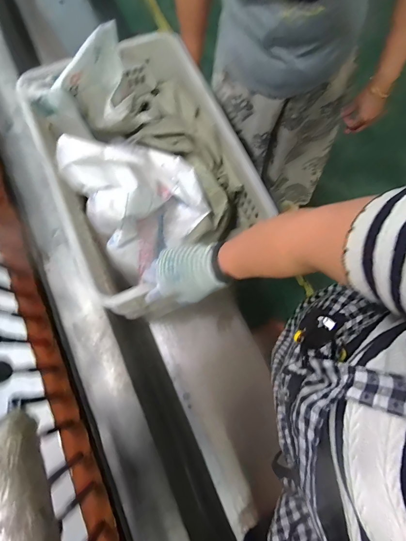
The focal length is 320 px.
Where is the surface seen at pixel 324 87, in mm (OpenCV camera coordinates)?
(333, -503, 884)

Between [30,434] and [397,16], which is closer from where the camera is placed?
[30,434]

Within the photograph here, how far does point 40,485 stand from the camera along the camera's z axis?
0.320 meters

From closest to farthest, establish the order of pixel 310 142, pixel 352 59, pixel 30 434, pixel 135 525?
pixel 30 434, pixel 135 525, pixel 352 59, pixel 310 142

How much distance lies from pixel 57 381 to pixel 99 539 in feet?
0.872

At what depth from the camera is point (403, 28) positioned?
0.725m

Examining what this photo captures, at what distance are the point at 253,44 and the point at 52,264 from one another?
2.230 ft

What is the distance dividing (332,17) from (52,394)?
38.51 inches

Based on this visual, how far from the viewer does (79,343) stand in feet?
2.102

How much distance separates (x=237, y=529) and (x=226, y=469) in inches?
4.56

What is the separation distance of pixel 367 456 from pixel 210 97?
692mm

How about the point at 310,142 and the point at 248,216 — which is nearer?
the point at 248,216

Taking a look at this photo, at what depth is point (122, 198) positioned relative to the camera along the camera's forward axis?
55.3cm

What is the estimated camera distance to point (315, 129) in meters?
1.049

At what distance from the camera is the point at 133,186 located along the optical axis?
0.556 m

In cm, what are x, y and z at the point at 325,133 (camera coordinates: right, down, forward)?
(42.3, -47.2, 111.2)

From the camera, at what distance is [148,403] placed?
80.2cm

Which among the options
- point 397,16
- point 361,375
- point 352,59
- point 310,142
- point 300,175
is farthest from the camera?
point 300,175

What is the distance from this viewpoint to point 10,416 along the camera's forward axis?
1.078 feet

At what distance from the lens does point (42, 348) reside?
0.605 meters

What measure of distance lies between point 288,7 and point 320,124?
0.459 metres

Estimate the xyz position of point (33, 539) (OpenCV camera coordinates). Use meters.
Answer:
(-0.153, 0.244, 0.292)

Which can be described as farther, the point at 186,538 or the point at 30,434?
the point at 186,538
